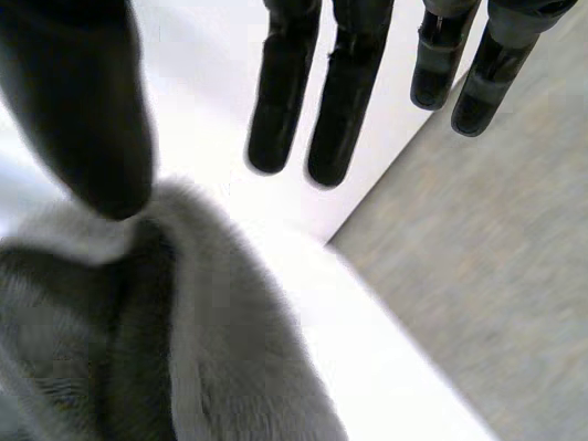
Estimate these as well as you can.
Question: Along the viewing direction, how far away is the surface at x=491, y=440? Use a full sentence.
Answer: Measured from the camera, the surface at x=491, y=440 is 58.3 cm away.

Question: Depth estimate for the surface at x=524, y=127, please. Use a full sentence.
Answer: The scene depth at the surface at x=524, y=127 is 71.5 cm.

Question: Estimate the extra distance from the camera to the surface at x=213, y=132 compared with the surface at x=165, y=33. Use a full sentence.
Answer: Subtracting the depth of the surface at x=165, y=33 from that of the surface at x=213, y=132 gives 11.7 cm.

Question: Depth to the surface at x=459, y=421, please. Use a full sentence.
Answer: In camera coordinates, the surface at x=459, y=421 has a depth of 56.5 cm.

